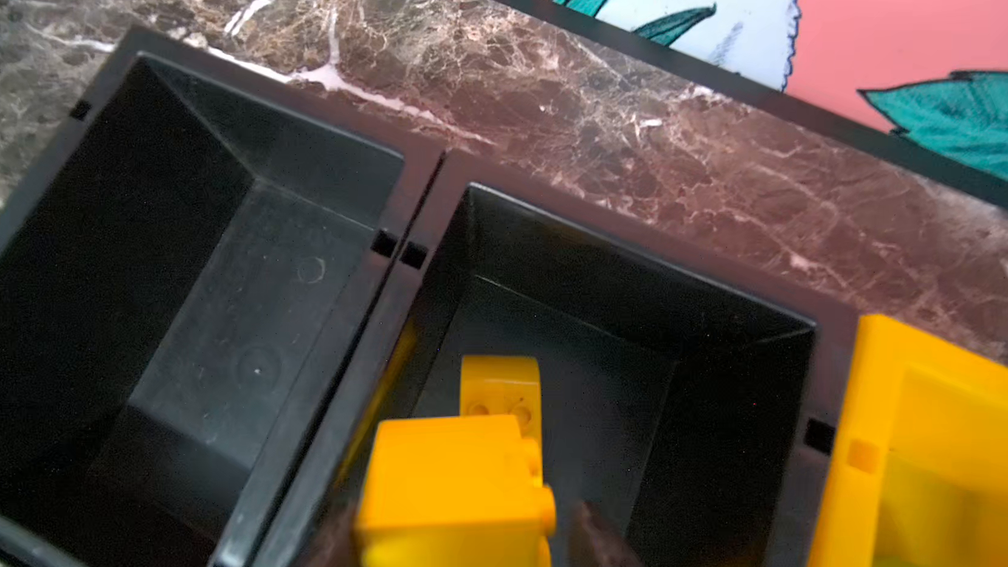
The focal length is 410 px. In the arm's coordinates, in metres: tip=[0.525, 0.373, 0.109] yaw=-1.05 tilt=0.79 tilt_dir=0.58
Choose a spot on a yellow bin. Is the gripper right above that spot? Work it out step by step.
Yellow bin: at (937, 484)
Going straight down, the gripper lands at: (456, 525)
Offset right in the picture ≈ 0.188 m
Offset up in the picture ≈ 0.000 m
Picture right, in the arm's axes = (cos(yaw), sin(yaw)) = (cos(-1.05), sin(-1.05)) = (0.498, -0.867)
Picture up, in the arm's axes = (-sin(yaw), cos(yaw)) = (0.867, 0.498)
Move = offset right × picture right + offset up × picture up = 0.188 × (0.498, -0.867) + 0.000 × (0.867, 0.498) = (0.094, -0.163) m
New position = tip + move = (0.525, 0.373) + (0.094, -0.163) = (0.619, 0.210) m
Distance to move = √(0.094² + (-0.163)²) = 0.188 m
Lined up (within 0.02 m)? 0.188 ≥ 0.02, so no
